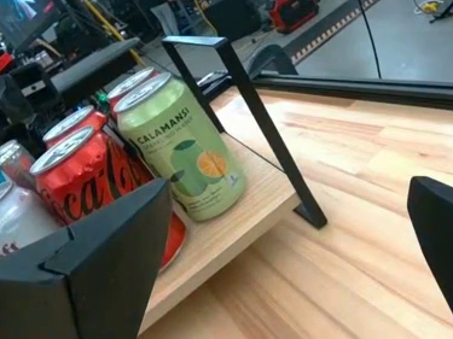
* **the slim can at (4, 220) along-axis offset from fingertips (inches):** 5.0
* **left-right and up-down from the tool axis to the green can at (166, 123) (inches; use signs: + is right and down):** [-3.2, 1.9]
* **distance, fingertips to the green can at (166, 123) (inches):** 8.1
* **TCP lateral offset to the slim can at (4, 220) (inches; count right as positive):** -7.2
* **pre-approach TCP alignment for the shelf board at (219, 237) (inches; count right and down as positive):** [-1.7, 5.5]
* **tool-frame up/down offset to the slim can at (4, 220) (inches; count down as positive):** 3.8
